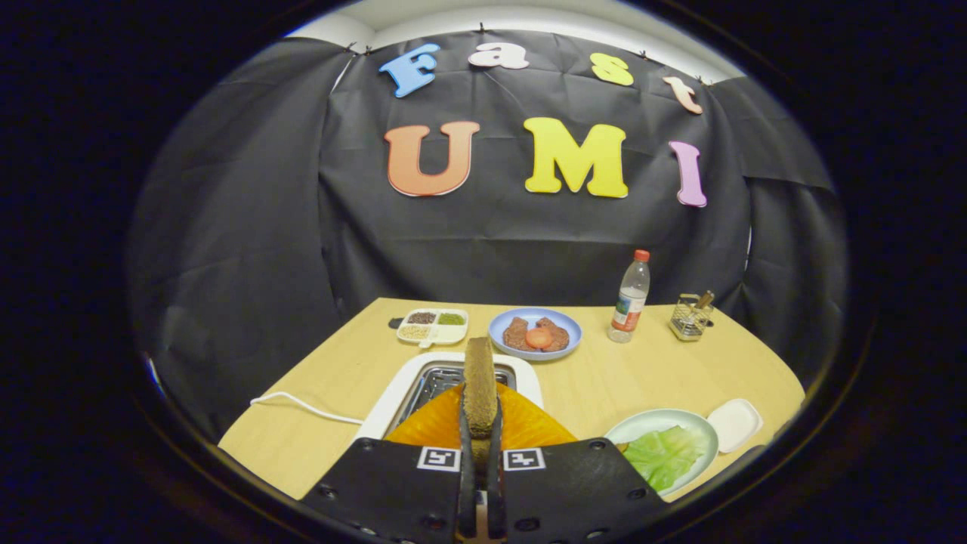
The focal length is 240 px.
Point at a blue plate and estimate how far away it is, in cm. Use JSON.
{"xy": [529, 314], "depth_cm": 61.0}
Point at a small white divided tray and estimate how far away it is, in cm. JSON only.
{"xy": [441, 333], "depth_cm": 52.6}
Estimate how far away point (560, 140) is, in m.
0.671
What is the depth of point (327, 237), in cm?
74.3
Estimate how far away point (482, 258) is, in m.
0.803
